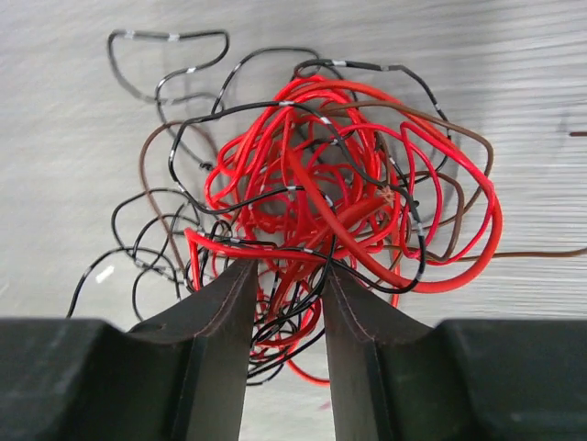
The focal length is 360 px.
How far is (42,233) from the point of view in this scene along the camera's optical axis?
0.20 m

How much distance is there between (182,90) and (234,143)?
3.5 cm

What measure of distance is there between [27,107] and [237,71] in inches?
4.46

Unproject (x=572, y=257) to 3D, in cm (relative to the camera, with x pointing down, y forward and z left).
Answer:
(1.7, 15.8, -12.4)

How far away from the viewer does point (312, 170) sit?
0.15 m

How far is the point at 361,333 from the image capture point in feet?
0.23

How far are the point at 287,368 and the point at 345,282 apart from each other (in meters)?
0.12

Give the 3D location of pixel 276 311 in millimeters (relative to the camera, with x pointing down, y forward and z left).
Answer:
(34, 134, 7)

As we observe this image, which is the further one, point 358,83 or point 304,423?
point 304,423

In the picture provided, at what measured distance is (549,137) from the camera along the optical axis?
14.5 cm

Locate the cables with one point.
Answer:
(339, 197)

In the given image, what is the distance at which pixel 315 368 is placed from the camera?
0.20m

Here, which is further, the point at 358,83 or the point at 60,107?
the point at 60,107

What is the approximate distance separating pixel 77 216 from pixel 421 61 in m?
0.19

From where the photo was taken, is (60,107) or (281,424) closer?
(60,107)

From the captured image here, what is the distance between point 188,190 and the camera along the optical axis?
18.3 cm

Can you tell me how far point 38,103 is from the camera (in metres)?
0.18

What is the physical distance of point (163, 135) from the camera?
17.3 centimetres
